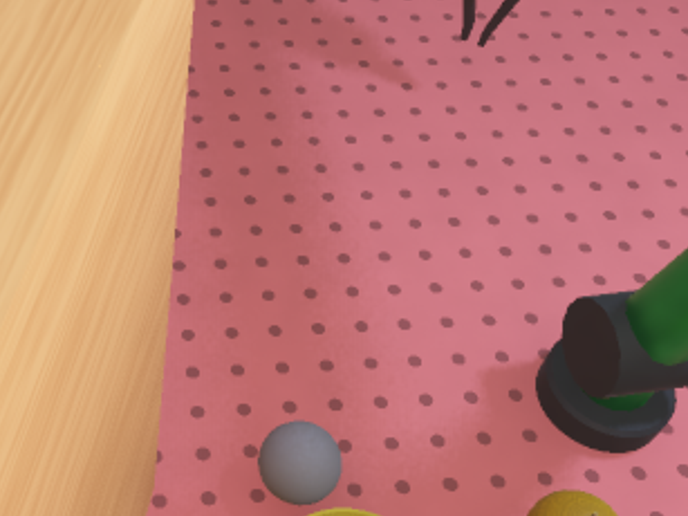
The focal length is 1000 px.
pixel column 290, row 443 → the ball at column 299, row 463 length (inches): 0.7
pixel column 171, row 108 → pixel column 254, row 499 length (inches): 18.1
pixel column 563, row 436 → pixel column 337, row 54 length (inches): 20.3
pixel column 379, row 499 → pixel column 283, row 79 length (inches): 20.2
